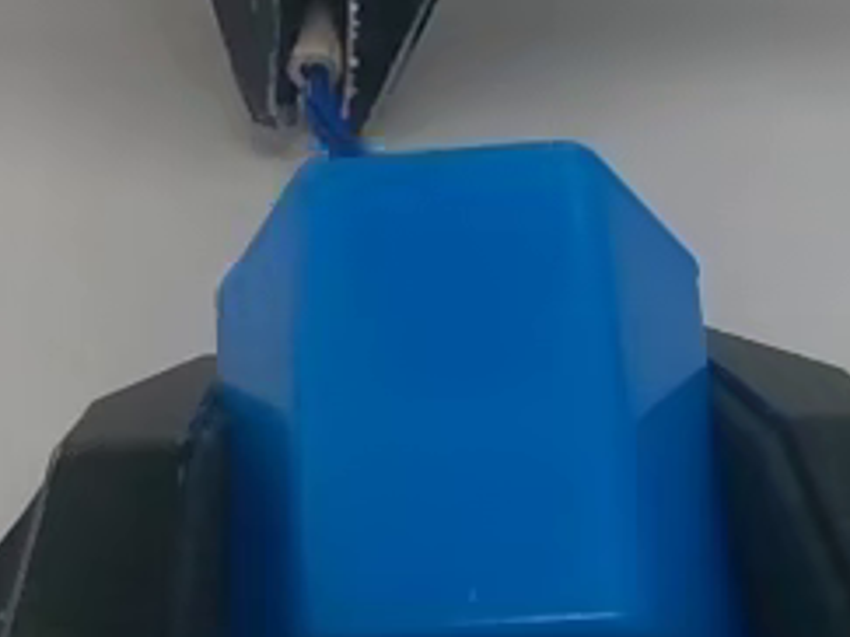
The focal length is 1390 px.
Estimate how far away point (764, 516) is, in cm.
7.5
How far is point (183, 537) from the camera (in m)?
0.071
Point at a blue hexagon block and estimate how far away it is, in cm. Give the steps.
Position in the image: (477, 439)
Edge pixels: (231, 466), (707, 450)
Apparent span = sqrt((707 - 231)^2 + (466 - 450)^2) = 476 px
Real span ≈ 2.8 cm
Depth = focal length * real span / apparent span = 1390 * 2.8 / 476 = 8.2 cm
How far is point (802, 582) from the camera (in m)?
0.070
